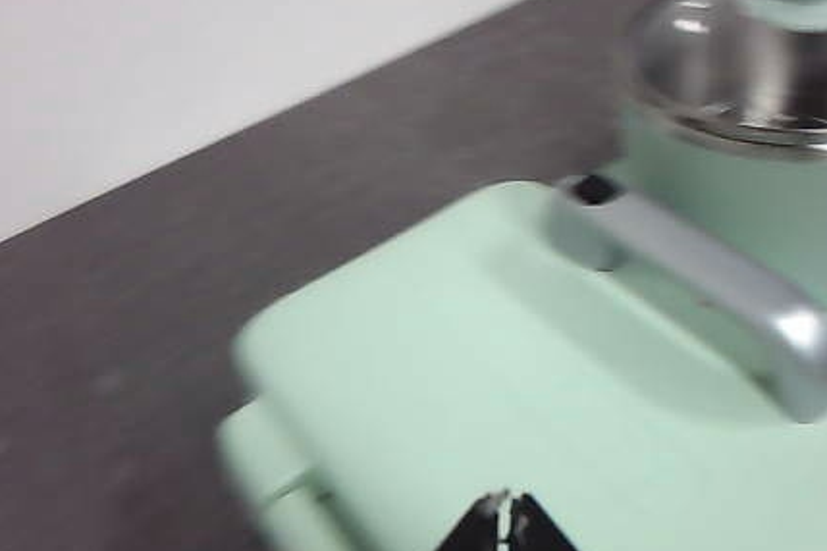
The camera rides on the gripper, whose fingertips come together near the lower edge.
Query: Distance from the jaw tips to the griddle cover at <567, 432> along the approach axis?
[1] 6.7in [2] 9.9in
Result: 1
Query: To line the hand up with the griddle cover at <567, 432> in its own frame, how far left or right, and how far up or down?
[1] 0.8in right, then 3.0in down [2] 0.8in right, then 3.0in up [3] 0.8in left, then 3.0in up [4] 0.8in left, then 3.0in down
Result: 1
